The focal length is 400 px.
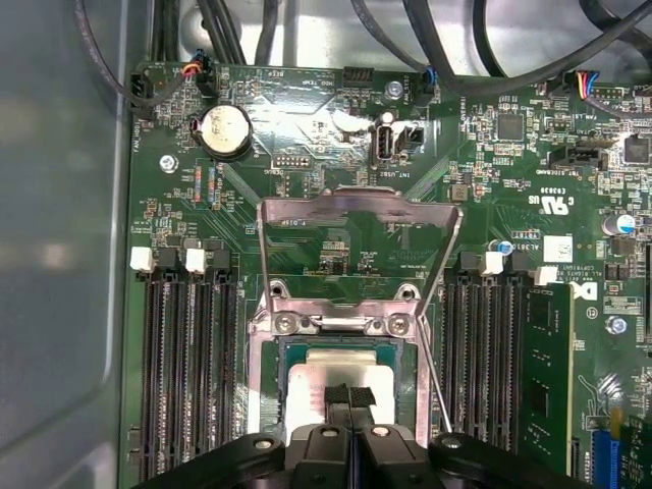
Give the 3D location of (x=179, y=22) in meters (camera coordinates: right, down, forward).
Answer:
(-0.069, -0.107, 0.188)

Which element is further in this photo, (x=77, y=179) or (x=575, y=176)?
(x=575, y=176)

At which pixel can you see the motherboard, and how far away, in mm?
(307, 133), 174 mm

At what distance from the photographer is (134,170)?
0.170 m

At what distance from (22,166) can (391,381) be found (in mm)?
145

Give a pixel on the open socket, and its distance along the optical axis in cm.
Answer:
(260,391), 16.8 cm

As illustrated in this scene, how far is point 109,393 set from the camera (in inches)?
6.34

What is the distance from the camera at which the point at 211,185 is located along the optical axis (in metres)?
0.171

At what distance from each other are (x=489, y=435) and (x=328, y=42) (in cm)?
19.1

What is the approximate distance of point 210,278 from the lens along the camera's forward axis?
0.166 m

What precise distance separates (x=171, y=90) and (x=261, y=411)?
0.134 metres

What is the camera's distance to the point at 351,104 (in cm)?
17.5

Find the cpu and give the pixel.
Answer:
[307, 398]

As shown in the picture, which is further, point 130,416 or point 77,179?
point 130,416

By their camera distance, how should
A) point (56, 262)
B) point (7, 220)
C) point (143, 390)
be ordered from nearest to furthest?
1. point (7, 220)
2. point (56, 262)
3. point (143, 390)

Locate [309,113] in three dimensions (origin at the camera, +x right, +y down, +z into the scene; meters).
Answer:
(-0.007, -0.059, 0.174)

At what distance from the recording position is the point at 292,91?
17.4 cm

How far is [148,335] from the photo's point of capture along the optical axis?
0.166m

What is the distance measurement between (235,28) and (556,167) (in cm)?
16.1

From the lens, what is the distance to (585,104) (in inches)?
7.06
